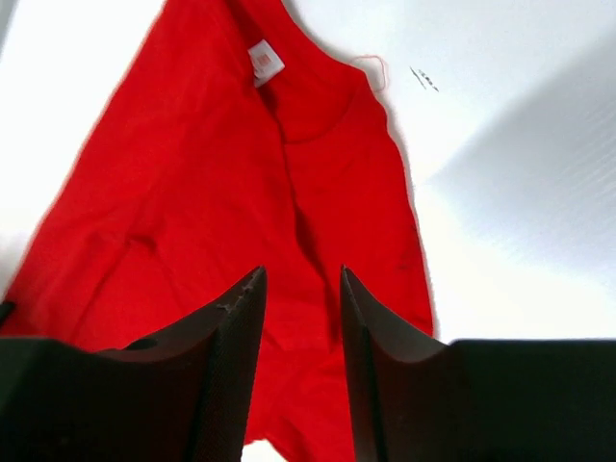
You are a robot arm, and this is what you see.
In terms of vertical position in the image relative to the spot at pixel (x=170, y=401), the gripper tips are further up.
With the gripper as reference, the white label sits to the left.
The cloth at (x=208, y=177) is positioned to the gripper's left.
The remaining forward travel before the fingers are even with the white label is 186 millimetres.
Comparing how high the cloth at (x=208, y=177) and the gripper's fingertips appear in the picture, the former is higher.
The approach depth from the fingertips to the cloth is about 154 millimetres.
